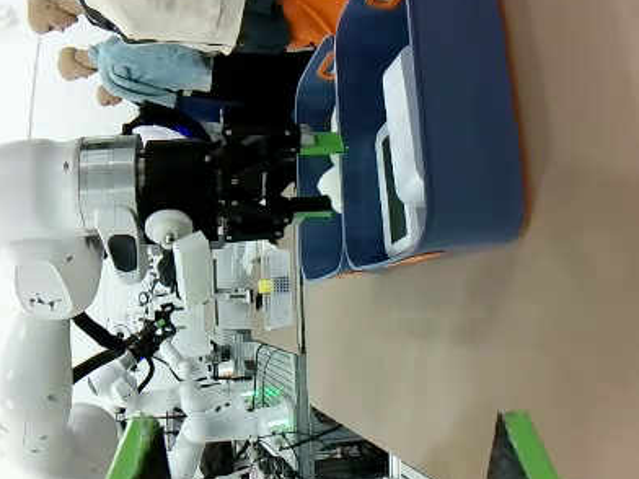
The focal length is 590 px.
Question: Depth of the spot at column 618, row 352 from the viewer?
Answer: approx. 34.3 centimeters

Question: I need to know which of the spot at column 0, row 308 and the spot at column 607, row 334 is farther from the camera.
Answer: the spot at column 0, row 308

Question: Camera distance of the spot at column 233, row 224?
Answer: approx. 51.6 centimeters

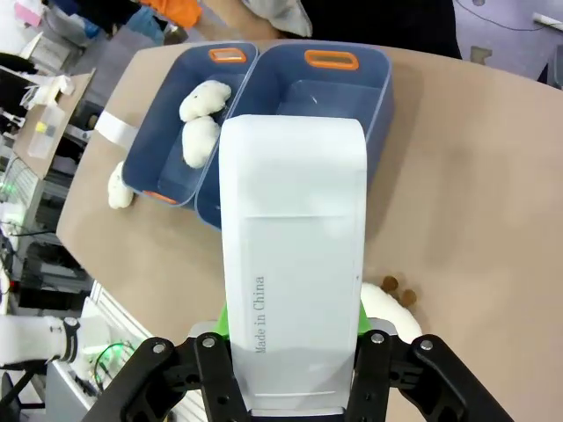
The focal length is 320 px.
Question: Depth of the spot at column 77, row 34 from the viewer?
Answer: approx. 290.1 centimeters

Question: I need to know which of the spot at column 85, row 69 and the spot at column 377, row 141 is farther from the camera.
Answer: the spot at column 85, row 69

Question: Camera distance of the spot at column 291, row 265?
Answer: approx. 10.8 centimeters

